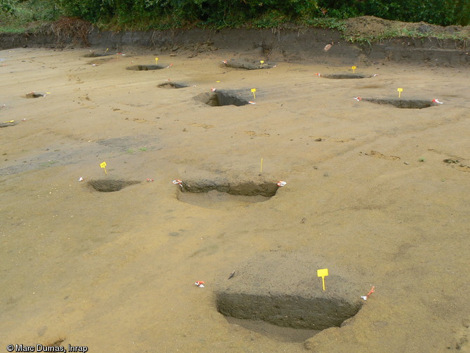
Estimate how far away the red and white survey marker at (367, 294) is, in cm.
273.2
